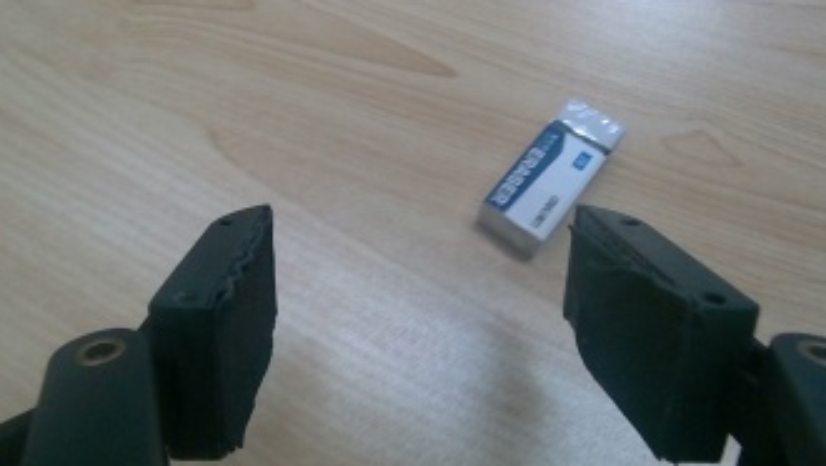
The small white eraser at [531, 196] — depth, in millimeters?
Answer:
135
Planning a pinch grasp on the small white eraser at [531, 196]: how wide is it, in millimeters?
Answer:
17
